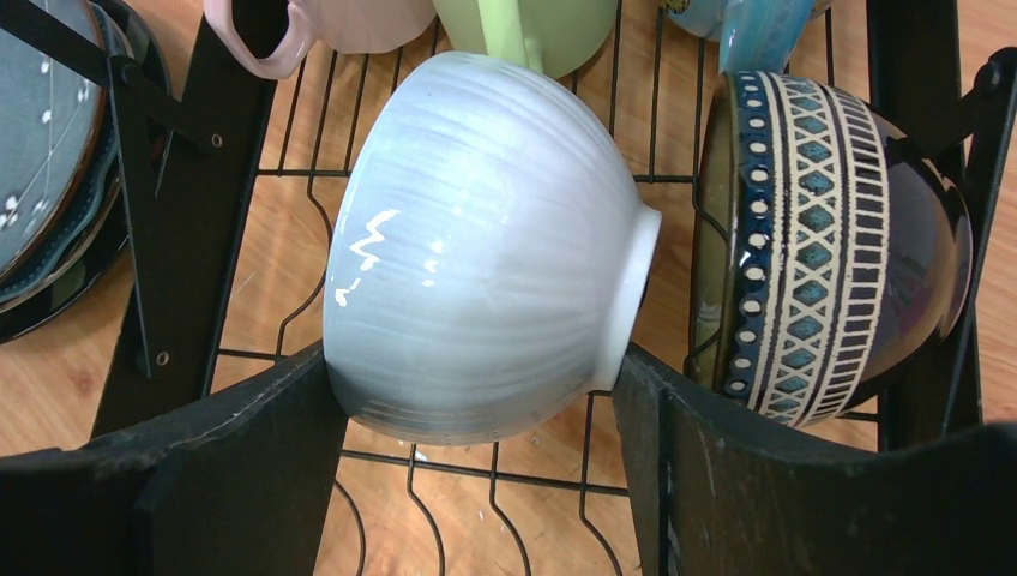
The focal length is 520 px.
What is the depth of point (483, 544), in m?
0.22
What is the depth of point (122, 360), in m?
0.19
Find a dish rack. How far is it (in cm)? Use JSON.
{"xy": [167, 353], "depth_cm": 20.9}
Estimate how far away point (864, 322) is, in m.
0.11
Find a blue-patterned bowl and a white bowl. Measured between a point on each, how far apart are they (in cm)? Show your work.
Blue-patterned bowl: at (831, 251), depth ~ 10.9 cm
White bowl: at (499, 227), depth ~ 10.7 cm
Difference across the image ~ 7.1 cm
Depth difference = 10.9 - 10.7 = 0.2 cm
Straight-line distance = sqrt(difference across the image**2 + depth difference**2) = sqrt(7.1**2 + 0.2**2) = 7.1 cm
